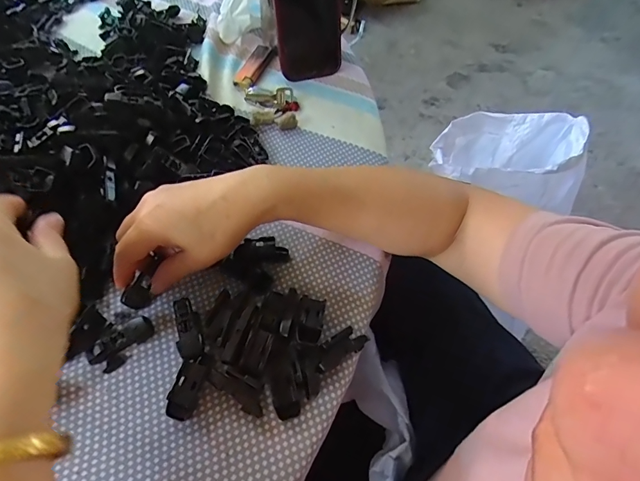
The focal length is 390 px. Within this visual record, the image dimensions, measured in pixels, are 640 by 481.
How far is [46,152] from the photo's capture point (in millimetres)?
315

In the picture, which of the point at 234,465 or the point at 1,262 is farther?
the point at 234,465

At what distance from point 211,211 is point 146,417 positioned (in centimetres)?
15.1

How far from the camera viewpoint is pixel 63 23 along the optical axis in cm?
51.1

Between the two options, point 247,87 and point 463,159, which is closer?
point 247,87

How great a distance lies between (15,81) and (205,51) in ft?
0.687

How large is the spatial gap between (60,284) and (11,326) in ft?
0.116

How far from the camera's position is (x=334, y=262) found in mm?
341

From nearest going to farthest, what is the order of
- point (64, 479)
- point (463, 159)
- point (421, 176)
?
point (64, 479), point (421, 176), point (463, 159)

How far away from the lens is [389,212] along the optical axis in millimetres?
317

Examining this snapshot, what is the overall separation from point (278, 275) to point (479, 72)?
5.979ft

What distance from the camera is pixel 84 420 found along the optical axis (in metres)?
0.266

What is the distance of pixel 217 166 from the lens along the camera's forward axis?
0.362 meters

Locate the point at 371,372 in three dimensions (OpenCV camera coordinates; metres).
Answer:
(0.075, 0.193, 0.565)

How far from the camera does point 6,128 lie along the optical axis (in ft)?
1.049

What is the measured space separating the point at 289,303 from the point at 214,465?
0.120m

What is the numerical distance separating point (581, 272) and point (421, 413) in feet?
1.405

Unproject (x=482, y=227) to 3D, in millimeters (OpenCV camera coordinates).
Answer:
(136, -11, 324)

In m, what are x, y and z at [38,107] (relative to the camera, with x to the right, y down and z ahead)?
(-0.247, -0.117, 0.339)

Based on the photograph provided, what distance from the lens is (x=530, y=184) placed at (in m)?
0.675

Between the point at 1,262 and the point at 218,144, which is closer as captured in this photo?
the point at 1,262

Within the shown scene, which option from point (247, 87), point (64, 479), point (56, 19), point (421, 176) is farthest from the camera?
point (56, 19)

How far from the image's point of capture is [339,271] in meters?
0.337
